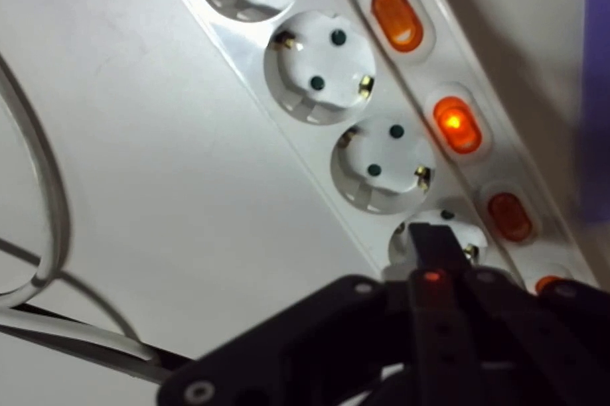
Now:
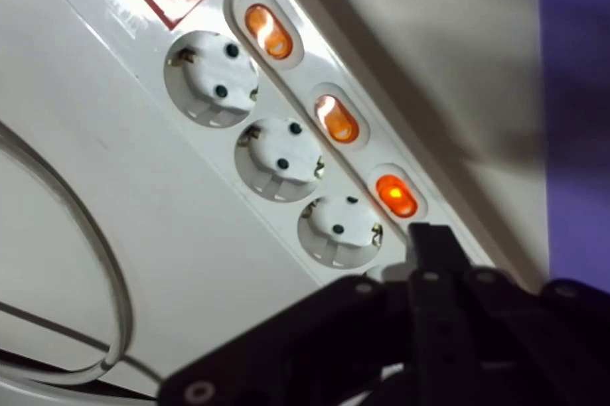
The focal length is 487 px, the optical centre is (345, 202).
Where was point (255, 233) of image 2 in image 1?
[217, 99]
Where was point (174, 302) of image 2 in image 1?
[118, 199]
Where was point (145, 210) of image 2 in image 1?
[79, 68]
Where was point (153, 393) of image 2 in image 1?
[98, 324]
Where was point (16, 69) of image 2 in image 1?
out of view
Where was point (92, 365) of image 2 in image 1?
[23, 285]
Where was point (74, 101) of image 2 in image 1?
out of view
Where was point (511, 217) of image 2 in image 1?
[538, 68]
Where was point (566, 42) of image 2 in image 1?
out of view
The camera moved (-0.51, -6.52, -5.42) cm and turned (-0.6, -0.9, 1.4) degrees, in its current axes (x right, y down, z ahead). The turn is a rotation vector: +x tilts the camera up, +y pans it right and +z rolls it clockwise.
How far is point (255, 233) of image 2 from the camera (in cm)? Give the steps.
Match in image 1: (217, 99)
Lens distortion: small
With the camera's turn undone = (217, 99) rotated by (0.6, 0.9, -1.4) degrees = (222, 97)
Disparity in y = 97 − 233 = -136 px
Pixels from centre = 97 − 202 = -105 px
Depth = (focal length × move down − pixels from centre × move ahead) / disparity = (487 × (-6.52) − (-105) × (-5.42)) / (-136) = (-3175.24 − 569.1) / (-136) = -3744.34 / (-136) = 27.5 cm
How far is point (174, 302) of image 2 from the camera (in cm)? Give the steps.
Match in image 1: (118, 199)
Lens distortion: small
With the camera's turn undone = (118, 199) rotated by (0.6, 0.9, -1.4) degrees = (127, 199)
Disparity in y = 199 − 302 = -103 px
Pixels from centre = 199 − 202 = -3 px
Depth = (focal length × move down − pixels from centre × move ahead) / disparity = (487 × (-6.52) − (-3) × (-5.42)) / (-103) = (-3175.24 − 16.26) / (-103) = -3191.5 / (-103) = 31.0 cm
